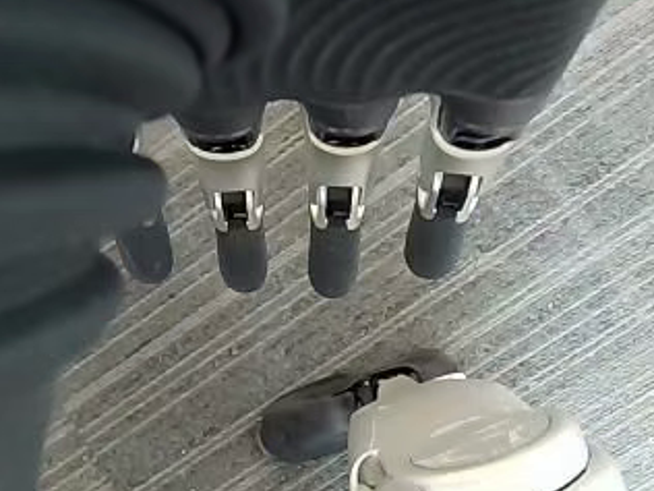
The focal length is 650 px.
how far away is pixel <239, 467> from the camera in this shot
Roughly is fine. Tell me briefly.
The camera is 58 cm from pixel <239, 467>.
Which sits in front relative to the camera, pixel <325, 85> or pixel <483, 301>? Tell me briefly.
I'd say pixel <325, 85>.
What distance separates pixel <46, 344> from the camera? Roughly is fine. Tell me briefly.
I'd estimate 6 cm.
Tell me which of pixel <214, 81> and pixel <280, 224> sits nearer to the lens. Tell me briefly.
Pixel <214, 81>, by the look of it.
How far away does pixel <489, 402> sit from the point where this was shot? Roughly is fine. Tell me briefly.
Close to 32 cm.
